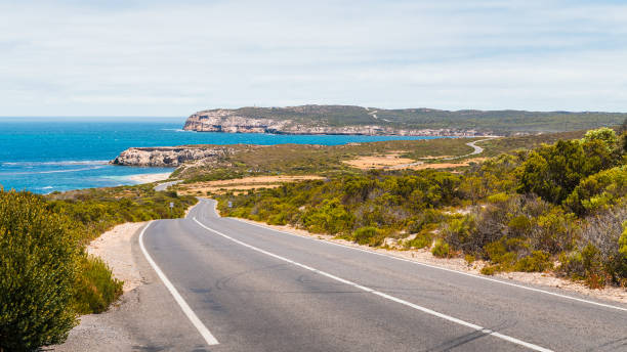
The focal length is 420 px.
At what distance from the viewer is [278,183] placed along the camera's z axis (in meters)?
79.1

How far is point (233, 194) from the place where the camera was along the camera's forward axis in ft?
237

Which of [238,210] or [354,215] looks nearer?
[354,215]

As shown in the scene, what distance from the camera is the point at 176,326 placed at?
662cm

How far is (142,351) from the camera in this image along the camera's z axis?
5480 mm

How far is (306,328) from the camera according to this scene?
637 centimetres

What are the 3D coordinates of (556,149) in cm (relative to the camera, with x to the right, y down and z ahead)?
(922, -99, 1573)

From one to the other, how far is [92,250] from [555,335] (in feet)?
48.3

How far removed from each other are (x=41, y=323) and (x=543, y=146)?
863 inches

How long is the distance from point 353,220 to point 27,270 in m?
15.5

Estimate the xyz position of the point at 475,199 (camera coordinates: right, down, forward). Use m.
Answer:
(7.59, 1.08, 19.41)

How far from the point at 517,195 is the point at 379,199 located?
298 inches

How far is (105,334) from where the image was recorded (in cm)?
601

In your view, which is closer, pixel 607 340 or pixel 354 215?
pixel 607 340

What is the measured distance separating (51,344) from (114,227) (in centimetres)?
2236

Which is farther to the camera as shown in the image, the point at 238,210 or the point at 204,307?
the point at 238,210

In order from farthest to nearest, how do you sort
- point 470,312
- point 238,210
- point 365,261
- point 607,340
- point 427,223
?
point 238,210 → point 427,223 → point 365,261 → point 470,312 → point 607,340

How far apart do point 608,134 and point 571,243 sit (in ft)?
57.7

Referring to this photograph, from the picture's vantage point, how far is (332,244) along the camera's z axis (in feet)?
53.2

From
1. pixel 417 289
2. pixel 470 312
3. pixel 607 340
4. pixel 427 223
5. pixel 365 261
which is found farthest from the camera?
pixel 427 223

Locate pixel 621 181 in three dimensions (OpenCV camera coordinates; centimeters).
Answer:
(911, 17, 1229)

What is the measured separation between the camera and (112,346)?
18.2 feet

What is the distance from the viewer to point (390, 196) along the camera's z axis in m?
20.2
